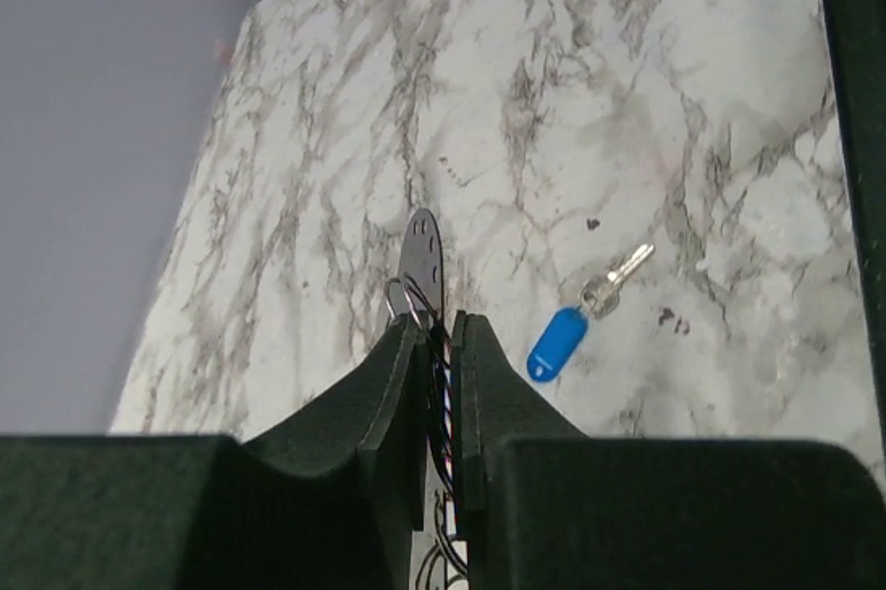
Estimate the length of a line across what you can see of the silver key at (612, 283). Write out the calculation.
Actual size ≈ 5.4 cm
Edges: (584, 311), (651, 245)
Size in pixels = sqrt((651 - 584)^2 + (311 - 245)^2) = 94 px
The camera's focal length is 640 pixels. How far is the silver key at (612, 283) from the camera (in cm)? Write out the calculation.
Distance = focal length * actual size / size in pixels = 640 * 5.4 / 94 = 36.8 cm
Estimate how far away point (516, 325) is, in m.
0.400
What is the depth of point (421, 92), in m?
0.561
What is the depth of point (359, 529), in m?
0.053
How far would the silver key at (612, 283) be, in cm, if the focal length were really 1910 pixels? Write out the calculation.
Distance = focal length * actual size / size in pixels = 1910 * 5.4 / 94 = 109.7 cm
